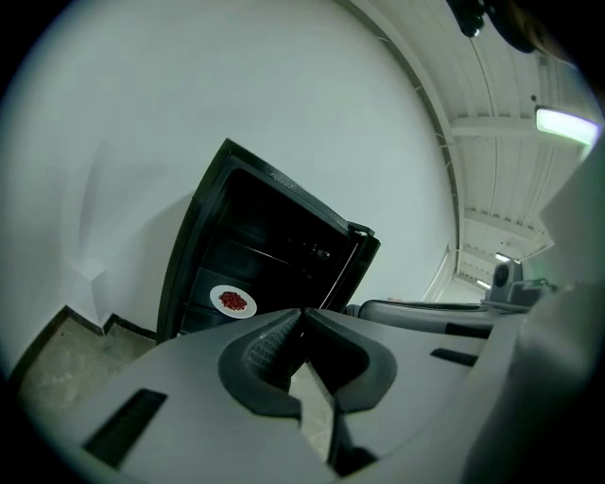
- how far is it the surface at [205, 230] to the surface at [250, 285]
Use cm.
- about 44.6 centimetres
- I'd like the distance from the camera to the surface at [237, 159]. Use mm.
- about 207 millimetres
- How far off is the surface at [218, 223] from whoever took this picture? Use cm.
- about 49.6 centimetres
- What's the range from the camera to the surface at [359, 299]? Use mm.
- about 1129 millimetres
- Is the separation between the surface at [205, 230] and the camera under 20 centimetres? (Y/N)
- N
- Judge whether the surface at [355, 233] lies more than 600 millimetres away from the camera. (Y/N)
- N
